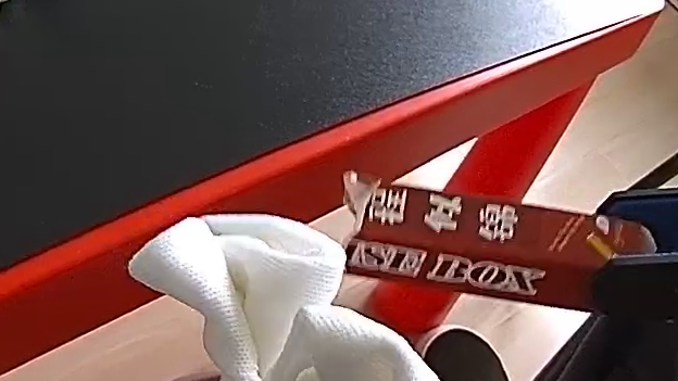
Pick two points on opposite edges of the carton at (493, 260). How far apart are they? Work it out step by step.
True size ≈ 2.4 cm
Edges: (487, 298), (503, 199)
Size in pixels = sqrt((503 - 487)^2 + (298 - 199)^2) = 100 px
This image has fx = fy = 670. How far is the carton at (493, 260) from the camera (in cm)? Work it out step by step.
Depth = focal length * true size / size in pixels = 670 * 2.4 / 100 = 16.1 cm
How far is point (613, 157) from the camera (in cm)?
101.6
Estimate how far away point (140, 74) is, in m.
0.23
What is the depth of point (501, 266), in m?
0.15
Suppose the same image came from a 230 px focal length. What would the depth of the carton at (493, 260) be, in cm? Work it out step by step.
Depth = focal length * true size / size in pixels = 230 * 2.4 / 100 = 5.5 cm
